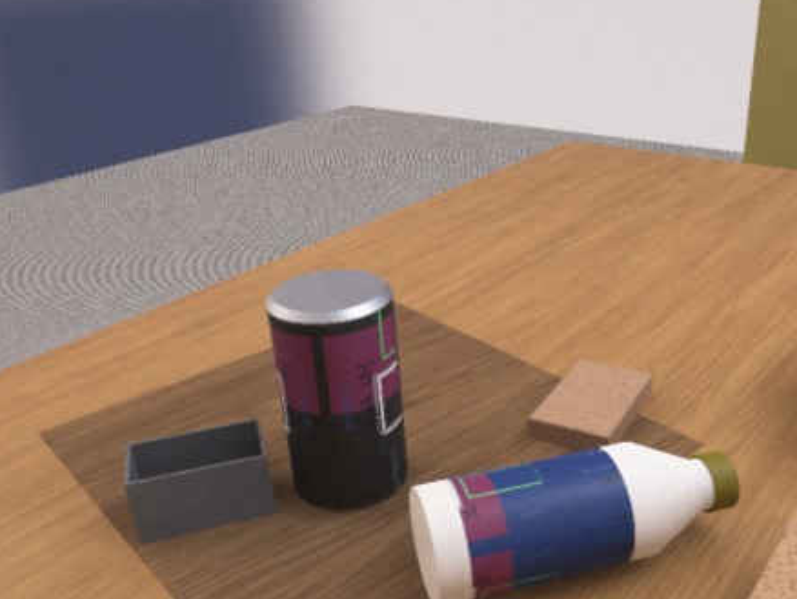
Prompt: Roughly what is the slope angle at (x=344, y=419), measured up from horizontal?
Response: roughly 90 deg

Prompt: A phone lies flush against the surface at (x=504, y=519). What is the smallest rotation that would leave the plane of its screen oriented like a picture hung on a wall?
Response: roughly 48 deg

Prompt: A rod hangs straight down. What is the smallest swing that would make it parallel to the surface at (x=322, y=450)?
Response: roughly 0 deg

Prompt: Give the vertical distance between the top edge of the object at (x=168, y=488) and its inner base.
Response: roughly 0.037 m

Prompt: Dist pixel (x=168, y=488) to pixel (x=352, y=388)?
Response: roughly 0.112 m

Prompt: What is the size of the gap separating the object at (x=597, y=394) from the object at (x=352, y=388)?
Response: roughly 0.080 m

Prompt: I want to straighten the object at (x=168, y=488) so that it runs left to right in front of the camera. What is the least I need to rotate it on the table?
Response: roughly 14 deg

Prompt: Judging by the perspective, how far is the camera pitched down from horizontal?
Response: roughly 23 deg

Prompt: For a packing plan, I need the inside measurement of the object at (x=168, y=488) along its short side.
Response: roughly 0.038 m

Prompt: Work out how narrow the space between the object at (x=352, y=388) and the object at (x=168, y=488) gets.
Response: roughly 0.012 m

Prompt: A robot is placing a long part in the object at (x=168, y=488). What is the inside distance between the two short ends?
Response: roughly 0.068 m

